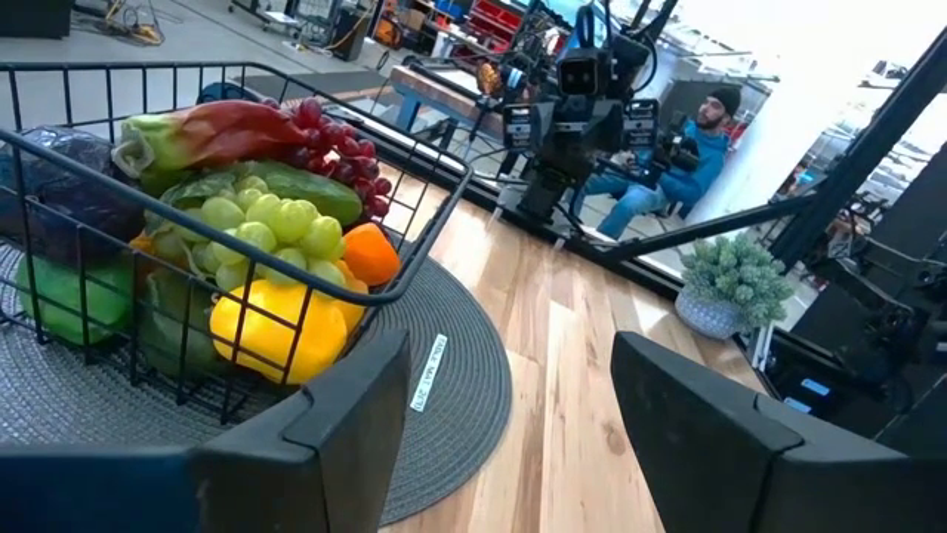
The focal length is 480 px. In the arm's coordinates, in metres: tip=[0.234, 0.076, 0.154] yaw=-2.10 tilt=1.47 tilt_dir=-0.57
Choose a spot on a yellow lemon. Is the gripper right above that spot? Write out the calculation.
Yellow lemon: at (277, 329)
Spot straight below the gripper: below the picture
Offset right in the picture ≈ -0.071 m
Offset up in the picture ≈ 0.098 m
Picture right, in the arm's axes = (cos(yaw), sin(yaw)) = (cos(-2.10), sin(-2.10)) = (-0.505, -0.863)
Picture up, in the arm's axes = (-sin(yaw), cos(yaw)) = (0.863, -0.505)
Move = offset right × picture right + offset up × picture up = -0.071 × (-0.505, -0.863) + 0.098 × (0.863, -0.505) = (0.120, 0.012) m
New position = tip + move = (0.234, 0.076) + (0.120, 0.012) = (0.354, 0.088) m
Length of the move = √(0.120² + 0.012²) = 0.121 m
Lined up (within 0.02 m)? 0.121 ≥ 0.02, so no
